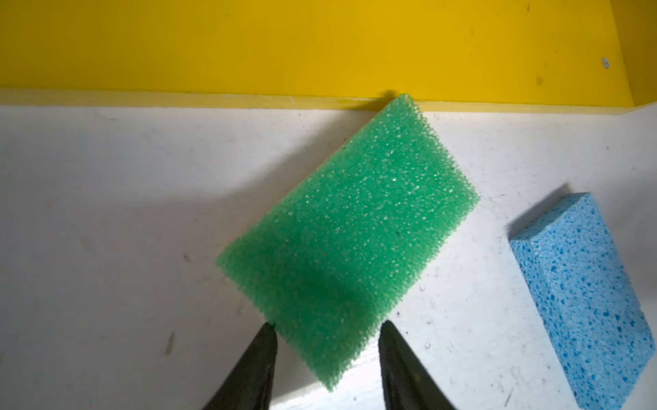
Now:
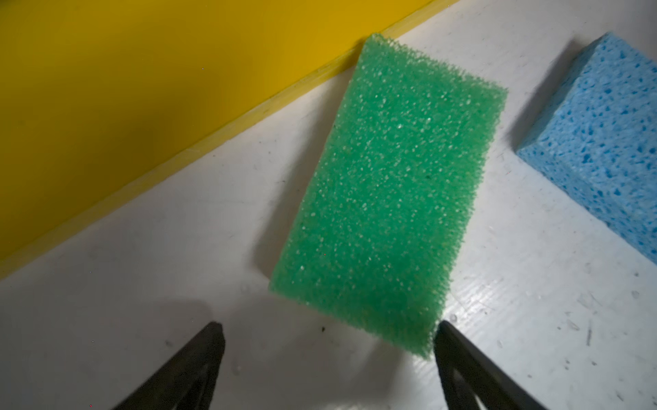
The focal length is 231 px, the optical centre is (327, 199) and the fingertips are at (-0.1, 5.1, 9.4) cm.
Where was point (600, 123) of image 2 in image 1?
[568, 249]
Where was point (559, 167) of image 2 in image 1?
[535, 266]
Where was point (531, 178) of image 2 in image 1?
[512, 265]
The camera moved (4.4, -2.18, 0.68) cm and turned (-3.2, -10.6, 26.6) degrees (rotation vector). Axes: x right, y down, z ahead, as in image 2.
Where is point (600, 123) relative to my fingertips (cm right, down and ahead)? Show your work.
Match in image 1: (568, 249)
Lens distortion: small
With the camera's turn undone = (568, 249) rotated by (3.2, 10.6, -26.6) degrees = (673, 93)
Disparity in x = 673 - 600 = 73 px
Pixels from centre = 673 - 327 = 346 px
Depth = (focal length · move right - pixels from centre · move ahead) / disparity = (231 · 4.4 - 346 · 0.68) / 73 = (1016.4 - 235.28) / 73 = 781.12 / 73 = 10.7 cm
Right of the camera ≈ 12.7 cm
Down from the camera ≈ -3.4 cm
Offset = (right, down, depth) - fingertips = (12.7, -3.4, 10.7) - (-0.1, 5.1, 9.4) = (12.8, -8.5, 1.3) cm
Is that point where the fingertips would close? no
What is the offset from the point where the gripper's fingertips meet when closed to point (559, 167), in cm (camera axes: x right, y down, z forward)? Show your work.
Match in image 1: (535, 266)
Lens distortion: small
With the camera's turn undone = (535, 266) rotated by (3.2, 10.6, -26.6) degrees = (635, 133)
Disparity in x = 635 - 559 = 76 px
Pixels from centre = 635 - 327 = 308 px
Depth = (focal length · move right - pixels from centre · move ahead) / disparity = (231 · 4.4 - 308 · 0.68) / 76 = (1016.4 - 209.44) / 76 = 806.96 / 76 = 10.6 cm
Right of the camera = (x - centre x) · depth / focal length = (559 - 327) · 10.6 / 231 = 10.6 cm
Down from the camera = (y - centre y) · depth / focal length = (167 - 199) · 10.6 / 231 = -1.5 cm
Offset = (right, down, depth) - fingertips = (10.6, -1.5, 10.6) - (-0.1, 5.1, 9.4) = (10.7, -6.6, 1.2) cm
Is that point where the fingertips would close? no
